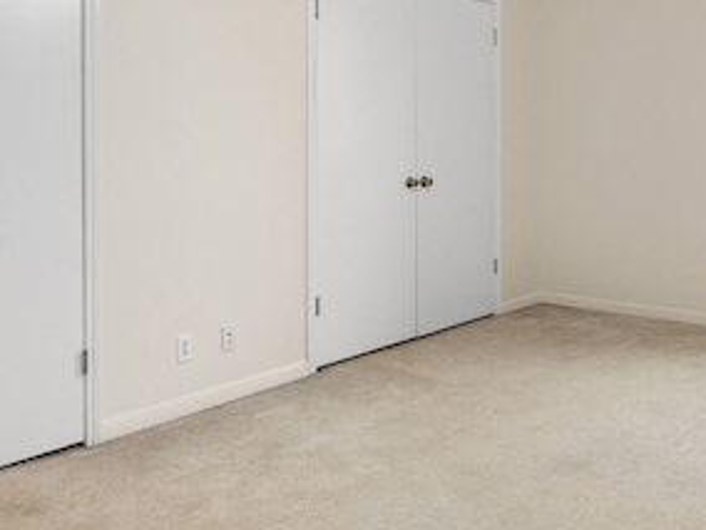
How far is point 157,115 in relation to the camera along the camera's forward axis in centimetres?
380

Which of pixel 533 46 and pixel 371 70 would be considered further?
pixel 533 46

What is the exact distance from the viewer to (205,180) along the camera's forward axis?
401 cm

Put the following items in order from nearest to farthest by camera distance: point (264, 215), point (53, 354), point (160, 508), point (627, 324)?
point (160, 508) < point (53, 354) < point (264, 215) < point (627, 324)

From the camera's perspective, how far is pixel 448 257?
17.6ft

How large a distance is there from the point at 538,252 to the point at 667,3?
199 cm

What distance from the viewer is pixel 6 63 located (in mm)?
3321

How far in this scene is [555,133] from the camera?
5826 millimetres

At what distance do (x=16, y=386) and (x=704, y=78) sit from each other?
13.3 ft

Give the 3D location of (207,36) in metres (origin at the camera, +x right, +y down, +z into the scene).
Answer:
(-0.65, -1.05, 3.92)

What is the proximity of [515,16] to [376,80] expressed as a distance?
4.84ft

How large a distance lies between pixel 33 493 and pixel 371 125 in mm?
2427

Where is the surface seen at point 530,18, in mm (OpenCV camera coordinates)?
(1251, -1744, 5728)

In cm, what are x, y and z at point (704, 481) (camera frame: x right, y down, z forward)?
(125, 76, 298)

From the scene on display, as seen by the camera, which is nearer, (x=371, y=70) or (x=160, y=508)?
(x=160, y=508)

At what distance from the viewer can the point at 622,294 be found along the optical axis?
18.5 feet

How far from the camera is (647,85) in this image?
527 cm

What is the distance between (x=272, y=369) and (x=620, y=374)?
1.75 meters

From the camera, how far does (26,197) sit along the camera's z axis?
3.45 metres

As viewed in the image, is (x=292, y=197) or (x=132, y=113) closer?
(x=132, y=113)

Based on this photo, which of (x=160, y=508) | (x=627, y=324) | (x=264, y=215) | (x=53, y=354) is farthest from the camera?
(x=627, y=324)

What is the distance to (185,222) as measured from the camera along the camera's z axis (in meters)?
3.96

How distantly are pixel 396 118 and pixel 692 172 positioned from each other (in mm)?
1953
